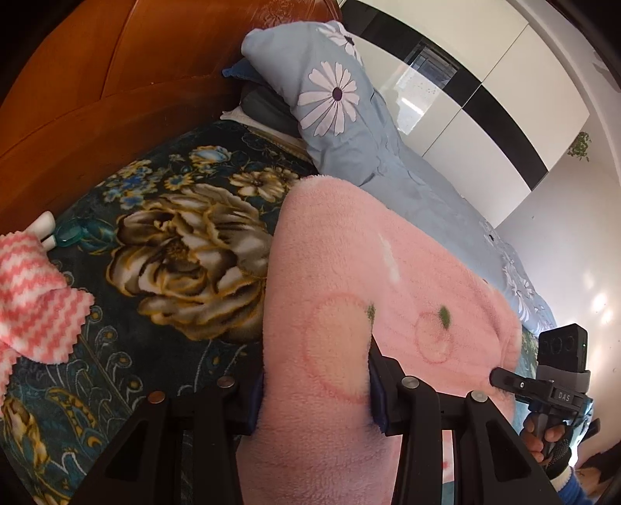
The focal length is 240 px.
Measured from the camera, point (151, 114) is 241mm away.
The depth of point (351, 80) minus the depth of point (287, 396) comes out to 277mm.
Looking at point (462, 251) and point (474, 228), what sits nearer the lens is point (462, 251).
